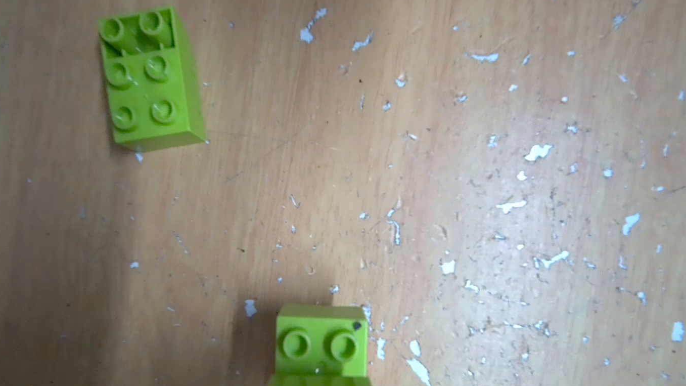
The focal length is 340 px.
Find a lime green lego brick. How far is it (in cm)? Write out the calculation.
Pixel: (322, 334)
Opposite edges: (277, 338), (367, 342)
Size in pixels = sqrt((367 - 277)^2 + (342 - 338)^2) = 90 px
Physical size: about 2.8 cm
Distance from the camera = focal length * physical size / size in pixels = 340 * 2.8 / 90 = 10.6 cm
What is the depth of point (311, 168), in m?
0.15
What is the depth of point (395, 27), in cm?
15.0
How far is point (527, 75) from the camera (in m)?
0.15
